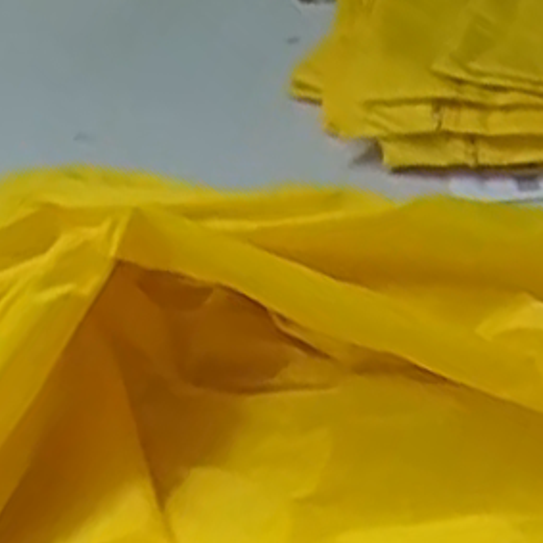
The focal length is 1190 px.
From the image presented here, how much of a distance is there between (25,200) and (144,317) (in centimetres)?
10.8

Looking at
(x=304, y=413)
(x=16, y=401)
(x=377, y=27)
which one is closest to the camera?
(x=16, y=401)

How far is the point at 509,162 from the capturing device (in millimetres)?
921

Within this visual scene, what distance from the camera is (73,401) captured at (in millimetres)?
769

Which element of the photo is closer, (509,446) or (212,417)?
(509,446)

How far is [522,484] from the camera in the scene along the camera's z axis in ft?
2.196

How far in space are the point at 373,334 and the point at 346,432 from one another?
0.256 ft

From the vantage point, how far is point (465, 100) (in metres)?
0.933

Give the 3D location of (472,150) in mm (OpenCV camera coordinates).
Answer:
(156, -94, 915)

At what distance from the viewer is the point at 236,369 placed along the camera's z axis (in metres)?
0.746

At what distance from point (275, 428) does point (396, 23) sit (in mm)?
457

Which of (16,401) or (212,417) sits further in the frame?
(212,417)

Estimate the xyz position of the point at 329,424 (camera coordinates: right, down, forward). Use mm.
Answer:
(34, 90, 702)

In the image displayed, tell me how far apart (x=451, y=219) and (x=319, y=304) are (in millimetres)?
92

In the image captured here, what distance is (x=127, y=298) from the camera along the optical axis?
77.8 centimetres

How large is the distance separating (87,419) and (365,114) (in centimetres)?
35.5

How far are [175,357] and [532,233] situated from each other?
239mm

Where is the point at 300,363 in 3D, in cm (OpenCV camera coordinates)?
(1.8, 5.6, 72.9)

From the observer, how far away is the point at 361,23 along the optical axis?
1.042 metres

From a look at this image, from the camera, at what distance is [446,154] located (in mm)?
924

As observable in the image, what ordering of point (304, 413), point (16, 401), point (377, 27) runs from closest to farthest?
1. point (16, 401)
2. point (304, 413)
3. point (377, 27)

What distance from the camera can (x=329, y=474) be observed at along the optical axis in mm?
681
